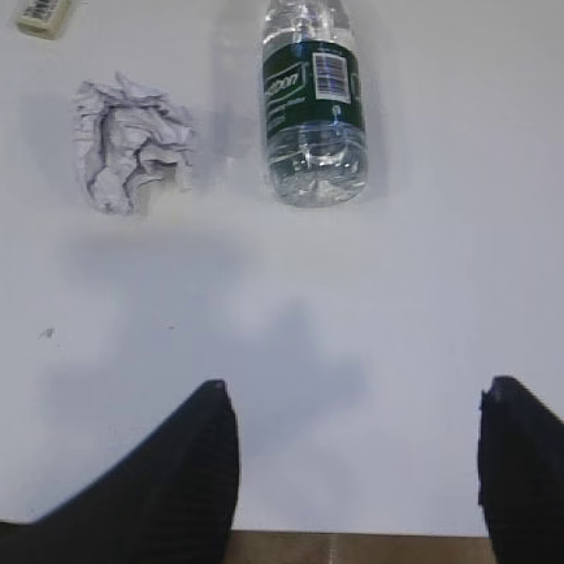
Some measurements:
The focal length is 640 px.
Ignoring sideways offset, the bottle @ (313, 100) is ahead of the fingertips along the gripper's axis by 27.0 centimeters.
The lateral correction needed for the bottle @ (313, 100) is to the left.
